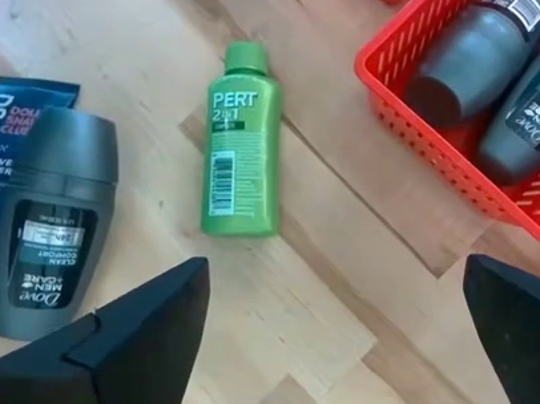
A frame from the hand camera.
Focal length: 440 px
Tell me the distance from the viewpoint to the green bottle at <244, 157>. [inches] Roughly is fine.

Depth: 8 in.

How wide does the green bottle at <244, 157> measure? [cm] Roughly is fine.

3 cm, roughly.

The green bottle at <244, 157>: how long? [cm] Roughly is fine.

Around 10 cm long.

